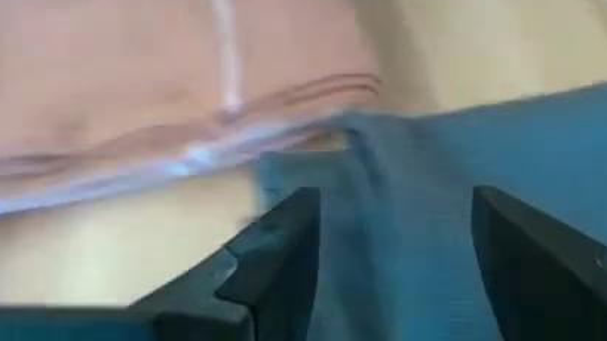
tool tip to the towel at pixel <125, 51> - 176 millimeters
